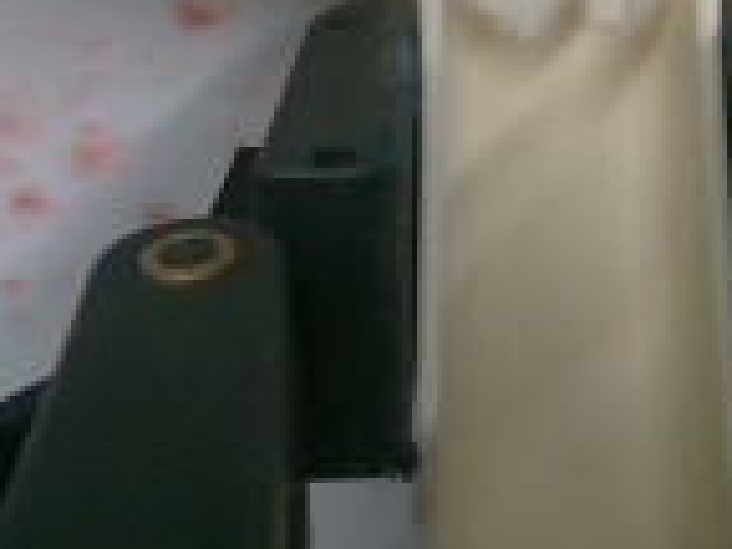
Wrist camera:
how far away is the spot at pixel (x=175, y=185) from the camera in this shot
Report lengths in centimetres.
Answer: About 11.9 cm.
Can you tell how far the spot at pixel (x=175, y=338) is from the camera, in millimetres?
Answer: About 63 mm.
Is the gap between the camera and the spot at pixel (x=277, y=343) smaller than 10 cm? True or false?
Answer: True.
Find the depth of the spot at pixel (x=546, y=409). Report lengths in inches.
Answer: About 3.8 in.
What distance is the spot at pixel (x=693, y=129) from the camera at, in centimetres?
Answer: About 8.9 cm.
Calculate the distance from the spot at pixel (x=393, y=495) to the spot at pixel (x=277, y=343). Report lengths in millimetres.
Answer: About 57 mm.
